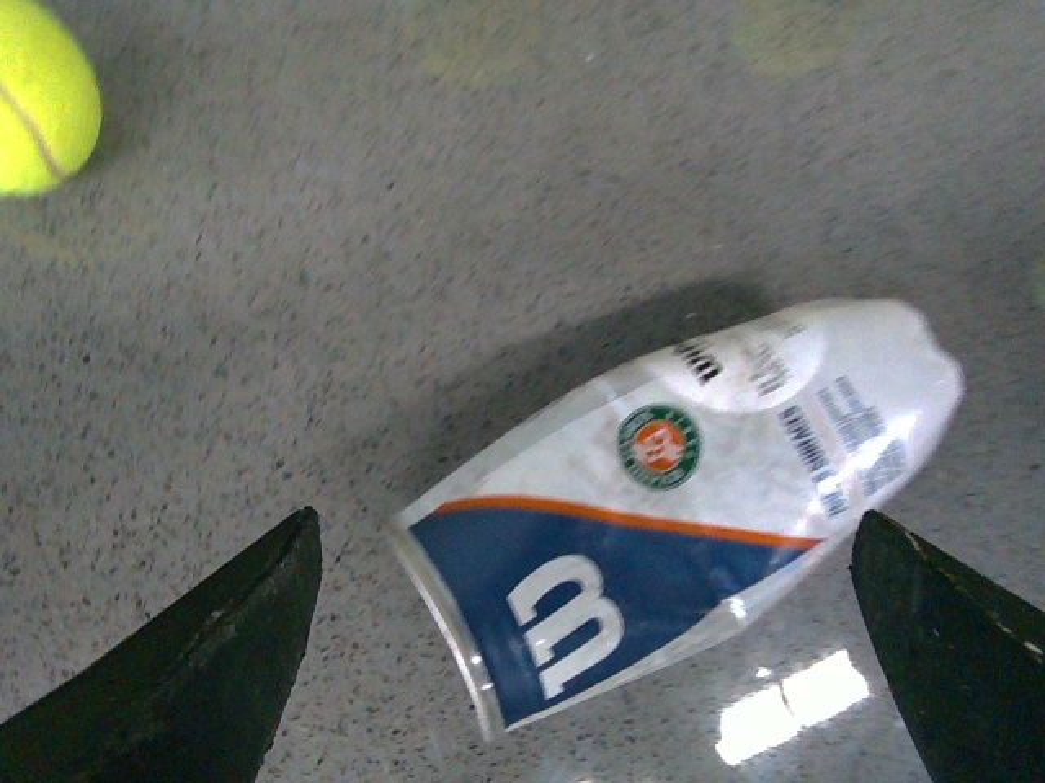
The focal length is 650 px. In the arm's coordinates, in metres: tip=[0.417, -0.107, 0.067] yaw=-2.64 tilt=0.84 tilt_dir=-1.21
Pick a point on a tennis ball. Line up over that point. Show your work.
Tennis ball: at (49, 85)
Spot straight below the gripper: (496, 570)
Error right in the picture ≈ -0.148 m
Error up in the picture ≈ 0.145 m
Picture right, in the arm's axes = (cos(yaw), sin(yaw)) = (cos(-2.64), sin(-2.64)) = (-0.877, -0.481)
Picture up, in the arm's axes = (-sin(yaw), cos(yaw)) = (0.481, -0.877)
Move = error right · picture right + error up · picture up = -0.148 · (-0.877, -0.481) + 0.145 · (0.481, -0.877) = (0.200, -0.056) m
New position = tip + move = (0.417, -0.107) + (0.200, -0.056) = (0.617, -0.163) m
Distance to move = √(0.200² + (-0.056)²) = 0.208 m
Lined up before moving (within 0.02 m)? 0.208 ≥ 0.02, so no
